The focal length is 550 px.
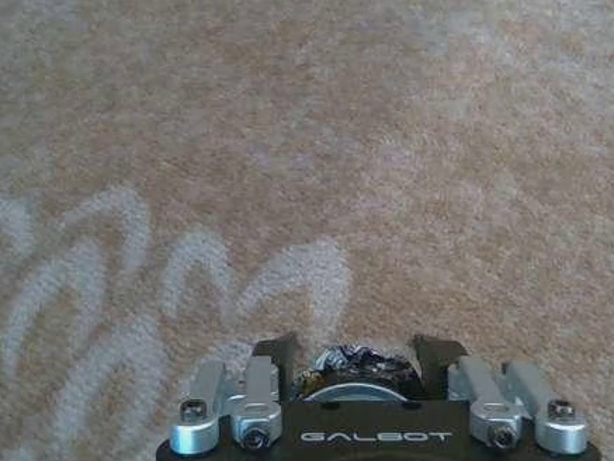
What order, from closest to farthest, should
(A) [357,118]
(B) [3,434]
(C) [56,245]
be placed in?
(B) [3,434] → (C) [56,245] → (A) [357,118]

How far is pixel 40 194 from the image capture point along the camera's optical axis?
0.272 m

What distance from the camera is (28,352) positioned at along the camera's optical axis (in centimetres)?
23.2

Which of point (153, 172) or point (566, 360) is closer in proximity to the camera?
point (566, 360)

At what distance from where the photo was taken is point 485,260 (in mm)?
255

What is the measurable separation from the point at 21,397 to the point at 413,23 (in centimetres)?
29.0

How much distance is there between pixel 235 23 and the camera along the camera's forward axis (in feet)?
1.102

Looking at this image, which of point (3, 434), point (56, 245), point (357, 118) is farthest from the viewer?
point (357, 118)

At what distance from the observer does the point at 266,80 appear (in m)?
0.312

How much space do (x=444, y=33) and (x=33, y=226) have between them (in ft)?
0.837

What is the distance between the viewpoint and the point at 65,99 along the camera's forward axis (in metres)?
0.303

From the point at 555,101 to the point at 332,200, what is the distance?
0.483 ft

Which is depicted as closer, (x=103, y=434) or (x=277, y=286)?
(x=103, y=434)

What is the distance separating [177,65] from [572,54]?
0.237 m

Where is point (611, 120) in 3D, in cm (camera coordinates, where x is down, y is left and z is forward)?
(-6.2, -17.3, 30.4)

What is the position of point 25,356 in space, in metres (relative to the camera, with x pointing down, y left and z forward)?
(0.052, 0.115, 0.231)

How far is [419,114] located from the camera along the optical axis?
0.988 ft

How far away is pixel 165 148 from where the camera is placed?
288 millimetres

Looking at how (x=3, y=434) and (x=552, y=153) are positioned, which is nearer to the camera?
(x=3, y=434)

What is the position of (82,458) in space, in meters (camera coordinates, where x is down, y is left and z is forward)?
(0.086, 0.084, 0.211)

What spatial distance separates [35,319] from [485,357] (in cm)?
19.2

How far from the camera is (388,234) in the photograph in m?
0.262

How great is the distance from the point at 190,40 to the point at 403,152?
0.145 m
